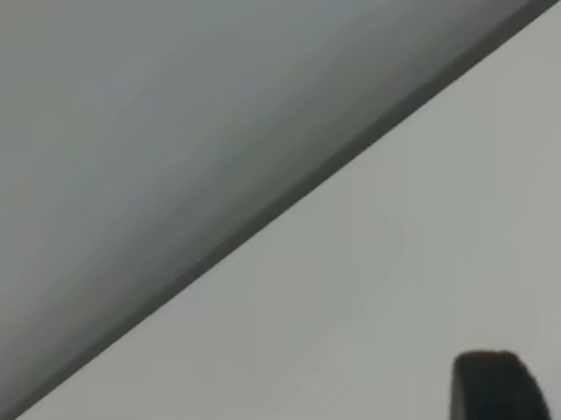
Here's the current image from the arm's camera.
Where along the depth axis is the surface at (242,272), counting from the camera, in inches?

Approximately 21.2 in

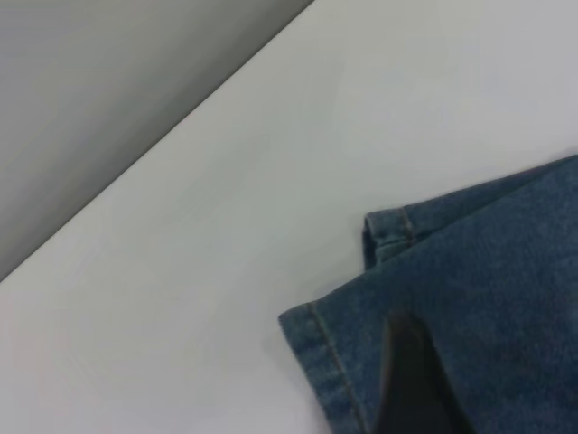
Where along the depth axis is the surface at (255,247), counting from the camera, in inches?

Approximately 11.4 in

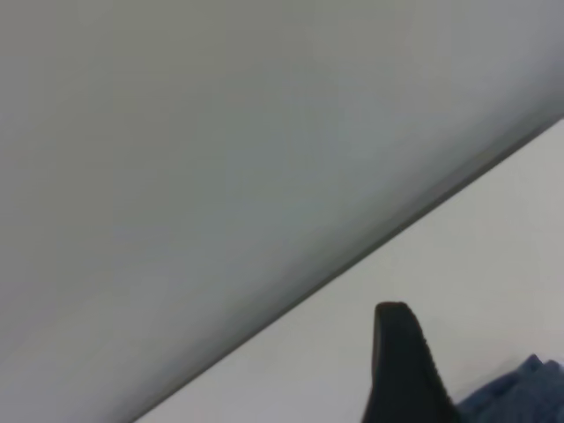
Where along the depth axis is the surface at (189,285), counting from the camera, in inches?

Approximately 18.2 in

